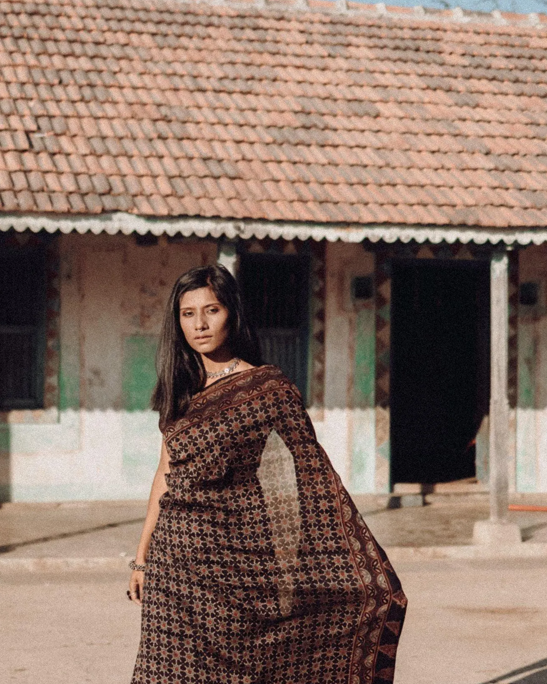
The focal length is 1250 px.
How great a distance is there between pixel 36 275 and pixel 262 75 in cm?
281

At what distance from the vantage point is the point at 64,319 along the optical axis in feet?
38.3

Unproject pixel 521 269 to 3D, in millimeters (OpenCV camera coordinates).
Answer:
(2501, -733, 12575)

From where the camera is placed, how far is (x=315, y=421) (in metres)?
12.1

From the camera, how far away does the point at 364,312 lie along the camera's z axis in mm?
12325

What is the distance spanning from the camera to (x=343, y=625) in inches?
149

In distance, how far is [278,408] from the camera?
3748 millimetres

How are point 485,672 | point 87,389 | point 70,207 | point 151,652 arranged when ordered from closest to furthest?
point 151,652 < point 485,672 < point 70,207 < point 87,389

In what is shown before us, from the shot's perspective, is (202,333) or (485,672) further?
(485,672)

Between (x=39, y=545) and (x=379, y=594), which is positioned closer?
(x=379, y=594)

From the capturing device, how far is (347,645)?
3.80m

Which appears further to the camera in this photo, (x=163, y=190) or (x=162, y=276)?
(x=162, y=276)

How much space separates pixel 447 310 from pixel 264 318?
7.50 feet

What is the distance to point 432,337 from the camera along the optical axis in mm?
13411

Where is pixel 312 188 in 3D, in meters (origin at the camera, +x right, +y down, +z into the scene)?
(0.31, -1.22, 9.96)

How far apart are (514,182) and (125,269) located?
12.4ft

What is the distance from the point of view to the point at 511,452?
1270cm

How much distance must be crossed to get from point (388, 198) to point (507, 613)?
3509mm

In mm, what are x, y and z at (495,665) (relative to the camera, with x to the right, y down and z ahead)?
(1176, 1712, 6661)

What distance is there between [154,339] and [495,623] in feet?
17.1

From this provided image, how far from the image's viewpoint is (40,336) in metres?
11.6

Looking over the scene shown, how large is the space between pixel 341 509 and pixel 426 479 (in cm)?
959

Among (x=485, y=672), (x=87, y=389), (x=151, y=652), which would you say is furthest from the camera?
(x=87, y=389)
